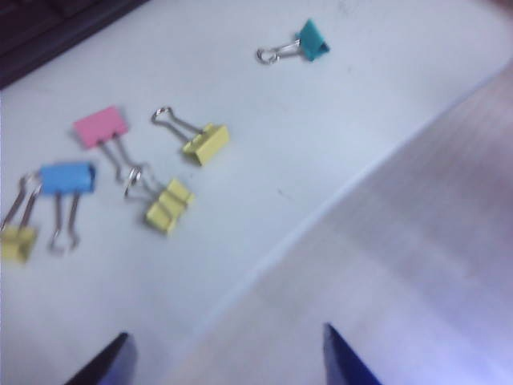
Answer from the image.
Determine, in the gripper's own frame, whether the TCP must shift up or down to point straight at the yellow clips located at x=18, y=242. down
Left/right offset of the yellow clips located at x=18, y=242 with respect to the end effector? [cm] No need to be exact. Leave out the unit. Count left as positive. 11
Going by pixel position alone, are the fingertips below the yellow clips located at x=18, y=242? yes
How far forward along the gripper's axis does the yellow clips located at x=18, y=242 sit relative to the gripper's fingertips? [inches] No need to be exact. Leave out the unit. 3
